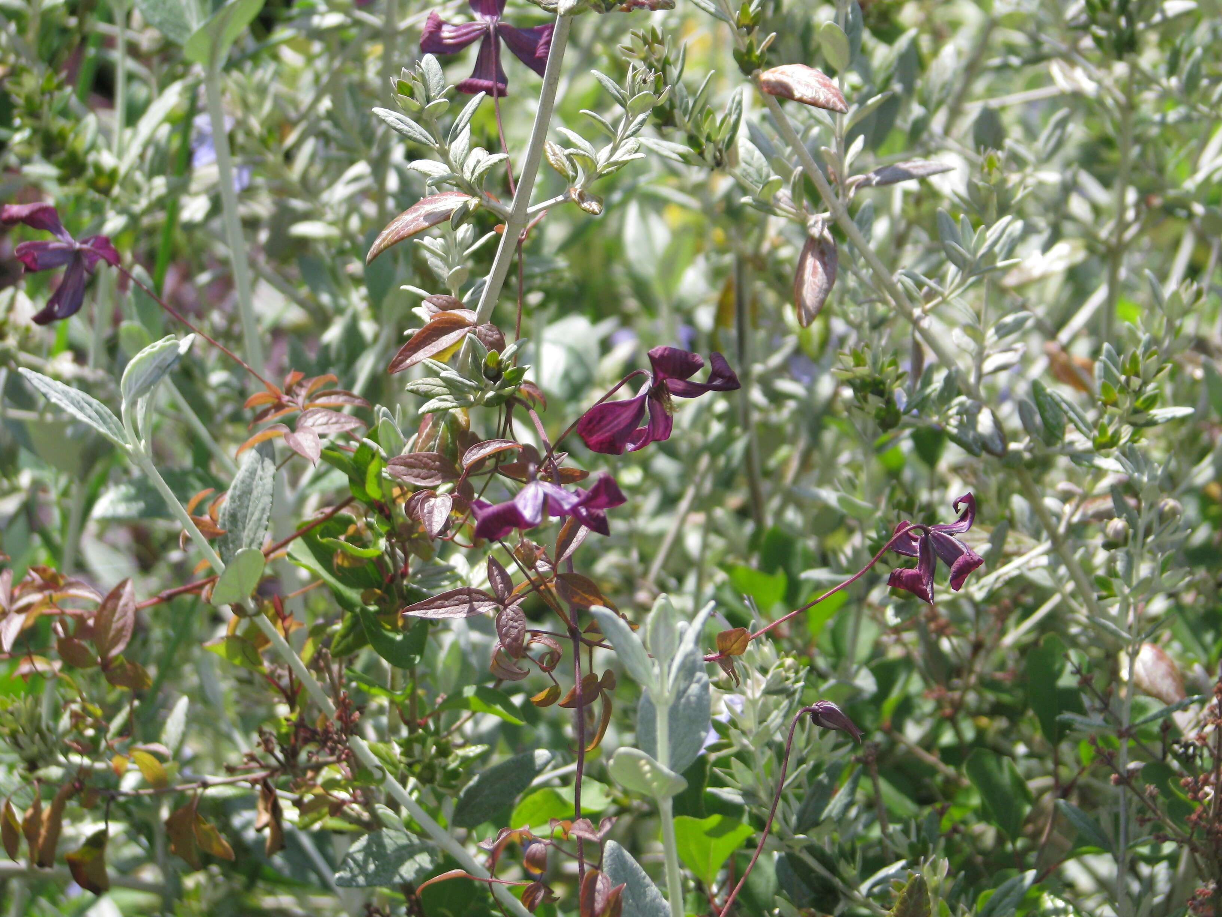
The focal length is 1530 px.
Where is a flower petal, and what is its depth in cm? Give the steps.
Pixel: (612, 423)
Endpoints: (586, 444), (651, 383)
Span in pixels = √((651 − 586)² + (444 − 383)²) = 89 px
Physical span ≈ 2.3 cm
Depth = focal length × physical span ÷ span in pixels = 1530 × 2.3 ÷ 89 = 39.5 cm
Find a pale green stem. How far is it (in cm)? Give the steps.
Pixel: (234, 219)
Endpoints: (209, 65), (255, 371)
Span in pixels = √((255 − 209)² + (371 − 65)²) = 309 px
Physical span ≈ 10.6 cm
Depth = focal length × physical span ÷ span in pixels = 1530 × 10.6 ÷ 309 = 52.5 cm
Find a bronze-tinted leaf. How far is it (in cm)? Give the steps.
Pixel: (418, 219)
Endpoints: (365, 256), (468, 194)
Span in pixels = √((468 − 365)² + (256 − 194)²) = 120 px
Physical span ≈ 3.1 cm
Depth = focal length × physical span ÷ span in pixels = 1530 × 3.1 ÷ 120 = 39.5 cm
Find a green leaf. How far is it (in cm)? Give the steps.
Pixel: (247, 503)
Endpoints: (227, 563), (265, 443)
Span in pixels = √((265 − 227)² + (563 − 443)²) = 126 px
Physical span ≈ 3.5 cm
Depth = focal length × physical span ÷ span in pixels = 1530 × 3.5 ÷ 126 = 42.5 cm
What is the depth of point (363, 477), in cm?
42.7
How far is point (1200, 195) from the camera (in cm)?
61.4
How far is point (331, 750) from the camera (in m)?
0.438
